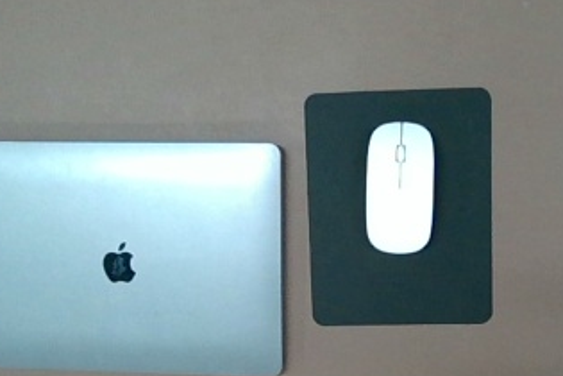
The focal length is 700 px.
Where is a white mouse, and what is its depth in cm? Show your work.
Position in the image: (399, 160)
Edges: (400, 122), (400, 253)
Size in pixels = 253 − 122 = 131 px
Actual size ≈ 11.3 cm
Distance from the camera = focal length × actual size ÷ size in pixels = 700 × 11.3 ÷ 131 = 60.4 cm
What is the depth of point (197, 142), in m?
0.622
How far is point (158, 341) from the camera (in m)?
0.647
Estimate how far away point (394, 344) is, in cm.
64.0
